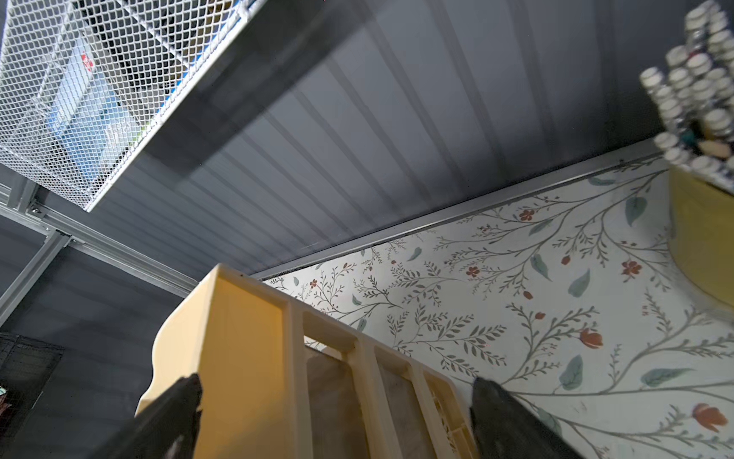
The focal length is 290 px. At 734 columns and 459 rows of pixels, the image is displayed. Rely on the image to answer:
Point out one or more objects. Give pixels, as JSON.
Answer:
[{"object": "organizer", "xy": [252, 358]}]

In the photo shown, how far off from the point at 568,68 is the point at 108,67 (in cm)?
46.3

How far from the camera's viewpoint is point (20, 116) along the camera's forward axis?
288mm

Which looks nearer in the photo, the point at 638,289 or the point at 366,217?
the point at 638,289

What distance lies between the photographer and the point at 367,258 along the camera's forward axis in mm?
503

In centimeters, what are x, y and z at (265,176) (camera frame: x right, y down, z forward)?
(-17.7, -8.6, 47.9)

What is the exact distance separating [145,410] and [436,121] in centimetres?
38.5

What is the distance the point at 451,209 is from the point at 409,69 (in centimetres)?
20.6

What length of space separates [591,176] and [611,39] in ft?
0.426

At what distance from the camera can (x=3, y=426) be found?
420 millimetres

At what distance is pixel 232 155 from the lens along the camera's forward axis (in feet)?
1.471

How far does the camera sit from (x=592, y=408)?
0.260m

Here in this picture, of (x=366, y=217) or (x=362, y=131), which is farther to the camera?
(x=366, y=217)

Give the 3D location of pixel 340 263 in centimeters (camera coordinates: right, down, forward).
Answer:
(-5.3, 6.0, 53.5)

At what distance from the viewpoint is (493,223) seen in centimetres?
39.8

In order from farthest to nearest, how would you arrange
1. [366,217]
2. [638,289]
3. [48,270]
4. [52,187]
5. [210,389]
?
[48,270]
[366,217]
[52,187]
[638,289]
[210,389]

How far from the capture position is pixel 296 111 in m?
0.381

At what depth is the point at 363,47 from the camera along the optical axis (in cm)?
31.5
